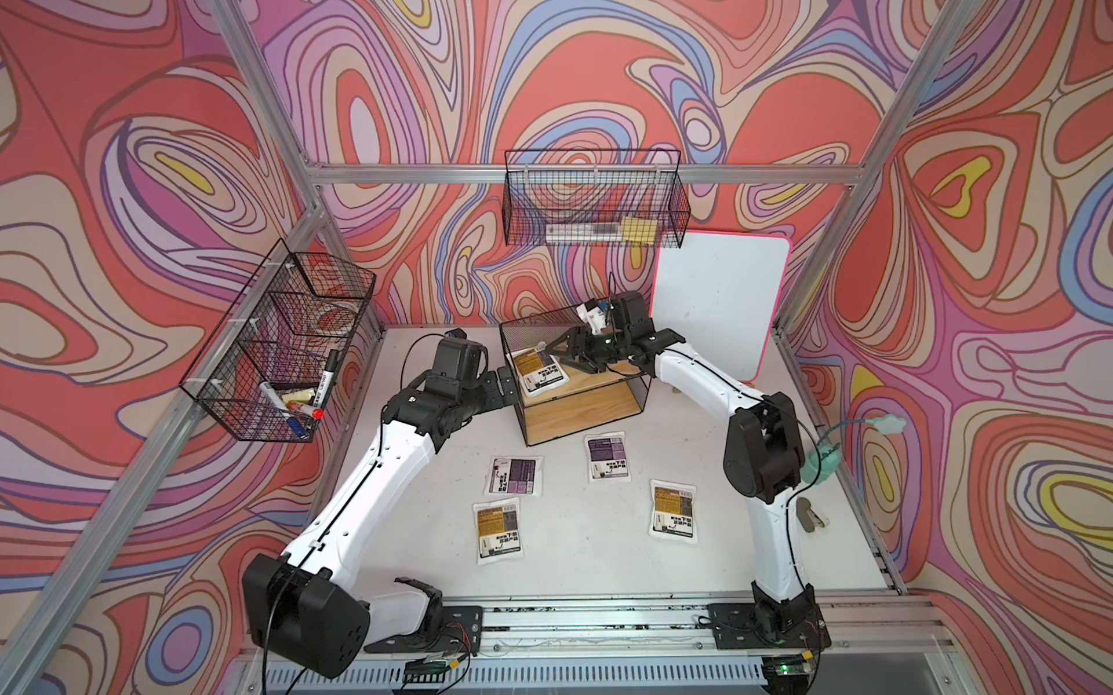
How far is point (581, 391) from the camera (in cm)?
89.0
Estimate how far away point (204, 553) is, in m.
0.67
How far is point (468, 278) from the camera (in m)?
1.15
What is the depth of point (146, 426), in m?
0.58
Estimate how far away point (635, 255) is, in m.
1.10
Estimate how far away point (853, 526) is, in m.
0.87
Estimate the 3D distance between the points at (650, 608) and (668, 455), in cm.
32.3
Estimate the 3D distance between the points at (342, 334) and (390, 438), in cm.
42.9
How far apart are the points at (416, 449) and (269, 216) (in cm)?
63.5
